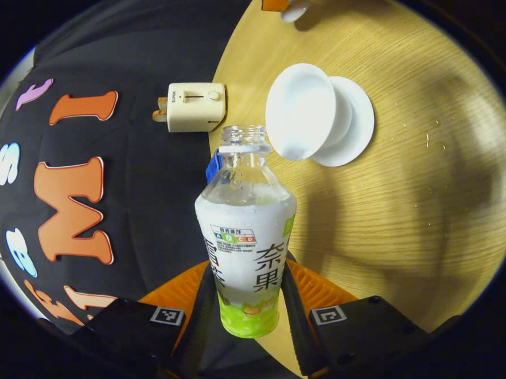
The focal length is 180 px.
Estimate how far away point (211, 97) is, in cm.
40.1
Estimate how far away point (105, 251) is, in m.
0.391
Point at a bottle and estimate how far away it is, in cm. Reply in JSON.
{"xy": [244, 203], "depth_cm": 8.7}
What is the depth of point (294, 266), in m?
0.125
